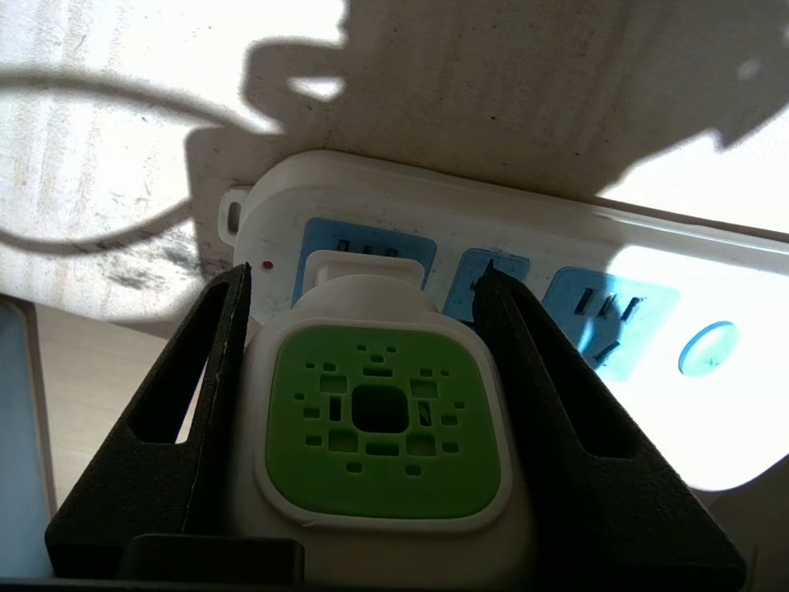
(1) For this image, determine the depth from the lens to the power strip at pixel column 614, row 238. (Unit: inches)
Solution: I'd say 5.7 in.
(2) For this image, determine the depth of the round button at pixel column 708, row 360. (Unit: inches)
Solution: I'd say 6.3 in.
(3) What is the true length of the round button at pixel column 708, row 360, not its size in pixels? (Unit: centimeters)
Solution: I'd guess 2.0 cm.
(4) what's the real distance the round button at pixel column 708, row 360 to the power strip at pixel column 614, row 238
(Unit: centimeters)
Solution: approx 5.2 cm
